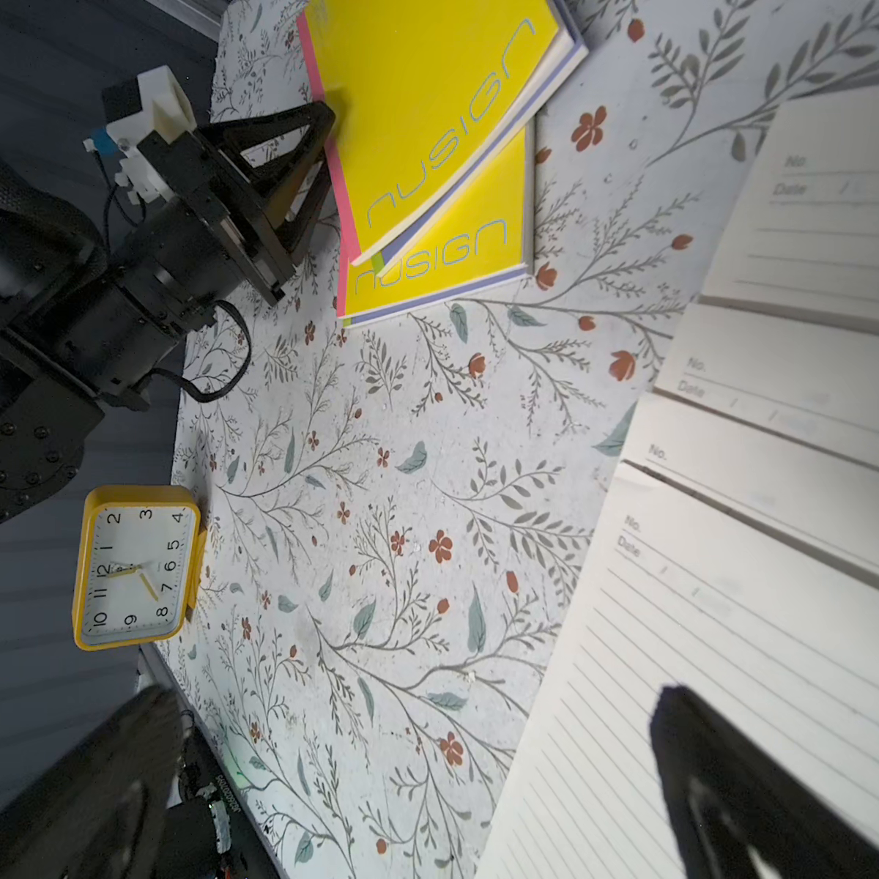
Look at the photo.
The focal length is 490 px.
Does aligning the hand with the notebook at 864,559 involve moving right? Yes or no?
yes
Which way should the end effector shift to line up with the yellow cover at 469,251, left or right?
right
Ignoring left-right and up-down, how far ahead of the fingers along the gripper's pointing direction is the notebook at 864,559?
49 mm
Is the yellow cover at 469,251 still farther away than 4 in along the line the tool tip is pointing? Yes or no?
yes
